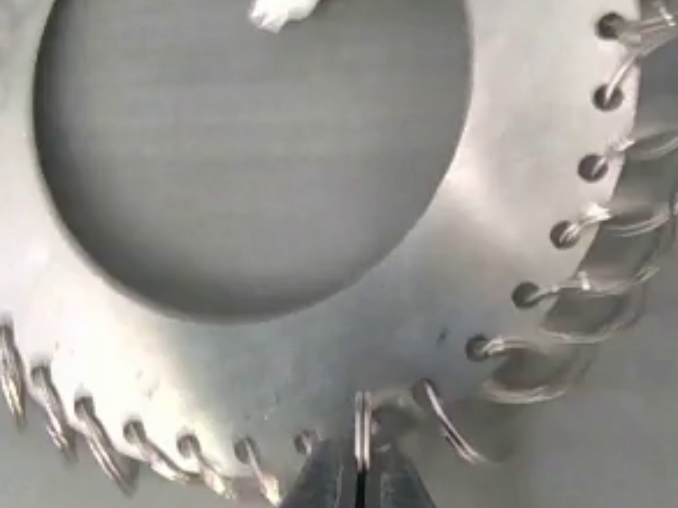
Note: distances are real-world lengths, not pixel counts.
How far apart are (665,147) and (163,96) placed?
0.303ft

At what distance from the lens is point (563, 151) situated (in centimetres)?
14.6

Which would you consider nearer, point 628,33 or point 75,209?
point 628,33

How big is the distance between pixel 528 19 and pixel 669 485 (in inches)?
3.22

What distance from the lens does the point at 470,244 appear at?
0.150 meters

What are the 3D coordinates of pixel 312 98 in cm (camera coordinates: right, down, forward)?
(-0.5, -2.8, 17.0)

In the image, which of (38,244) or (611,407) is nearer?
(611,407)

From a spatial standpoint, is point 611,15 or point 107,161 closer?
point 611,15

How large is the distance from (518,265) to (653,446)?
4.1 cm

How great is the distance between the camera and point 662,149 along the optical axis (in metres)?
0.149

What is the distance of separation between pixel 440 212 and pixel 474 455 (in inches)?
1.70

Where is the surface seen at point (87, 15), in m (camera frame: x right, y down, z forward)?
(-0.048, -0.045, 0.183)

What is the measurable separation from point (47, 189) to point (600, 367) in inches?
4.27

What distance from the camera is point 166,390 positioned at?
167 mm

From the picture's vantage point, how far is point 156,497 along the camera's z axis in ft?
0.589

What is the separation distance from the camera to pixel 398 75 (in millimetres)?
166

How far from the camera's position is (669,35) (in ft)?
0.483

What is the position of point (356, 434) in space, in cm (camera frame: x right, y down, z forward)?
(0.3, 3.0, 15.0)

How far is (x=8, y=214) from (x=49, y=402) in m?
0.037

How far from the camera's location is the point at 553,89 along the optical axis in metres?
0.147

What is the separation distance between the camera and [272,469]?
0.525 feet
